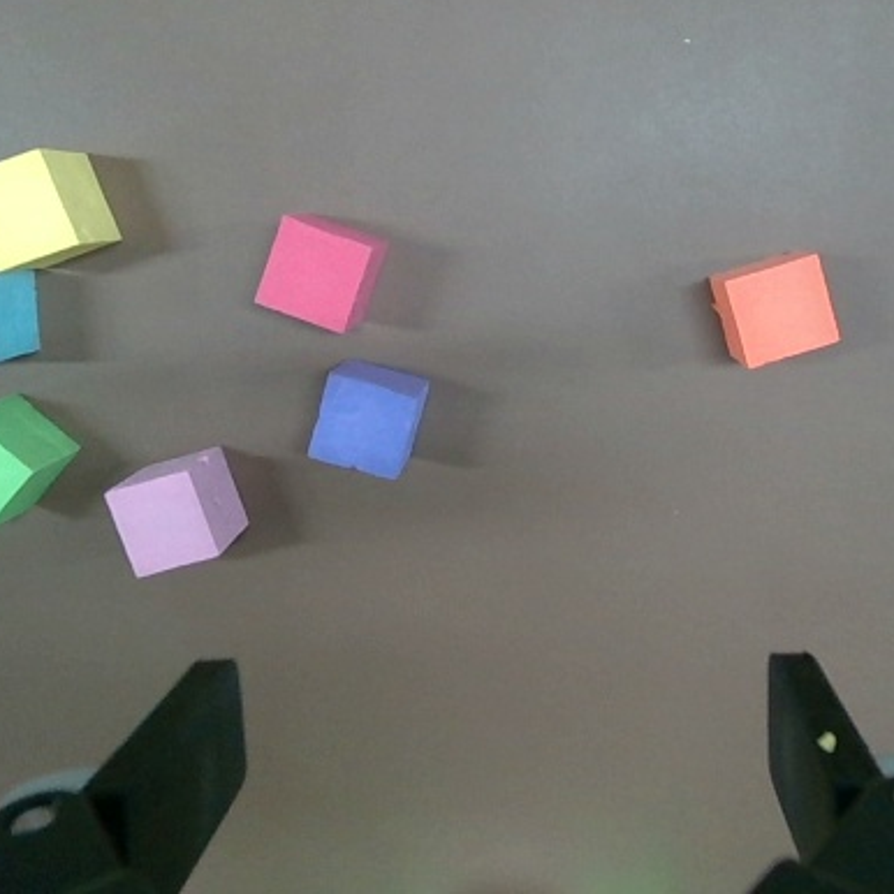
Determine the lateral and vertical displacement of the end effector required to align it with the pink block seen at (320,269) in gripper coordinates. 0.140 m to the left / 0.058 m up
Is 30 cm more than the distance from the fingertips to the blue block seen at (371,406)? no
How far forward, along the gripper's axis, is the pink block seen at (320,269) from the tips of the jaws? 0.412 m
